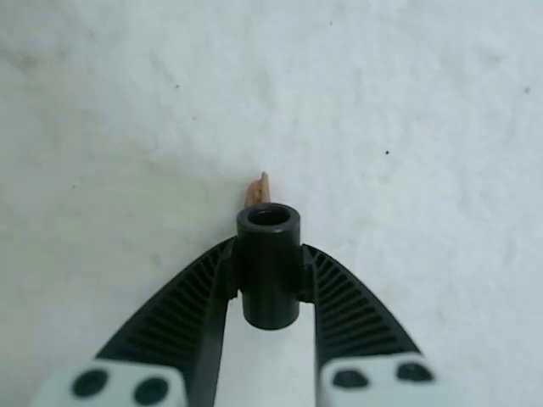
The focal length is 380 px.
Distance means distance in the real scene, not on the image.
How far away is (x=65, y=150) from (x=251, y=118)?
0.201ft

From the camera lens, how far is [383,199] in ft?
0.45

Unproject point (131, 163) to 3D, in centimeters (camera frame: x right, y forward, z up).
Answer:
(-4.9, 12.7, 1.3)

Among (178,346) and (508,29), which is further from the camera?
(508,29)

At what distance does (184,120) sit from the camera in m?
0.13

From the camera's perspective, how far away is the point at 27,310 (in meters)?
0.13

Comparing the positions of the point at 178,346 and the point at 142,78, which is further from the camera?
the point at 142,78

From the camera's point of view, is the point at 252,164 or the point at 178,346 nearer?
the point at 178,346

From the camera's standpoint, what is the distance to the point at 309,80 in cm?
12.8

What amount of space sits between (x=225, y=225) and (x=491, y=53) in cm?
11.0

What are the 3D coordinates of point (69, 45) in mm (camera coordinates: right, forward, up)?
(-66, 120, 50)

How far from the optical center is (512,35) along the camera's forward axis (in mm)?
132

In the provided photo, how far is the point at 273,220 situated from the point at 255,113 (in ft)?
0.12

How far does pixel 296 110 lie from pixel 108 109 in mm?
61

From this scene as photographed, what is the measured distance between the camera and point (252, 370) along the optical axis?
144mm

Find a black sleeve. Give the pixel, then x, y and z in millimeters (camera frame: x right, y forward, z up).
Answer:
(269,264), at (-3, 113, -18)

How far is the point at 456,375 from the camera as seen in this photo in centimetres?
15.2

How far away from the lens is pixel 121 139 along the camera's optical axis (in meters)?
0.13
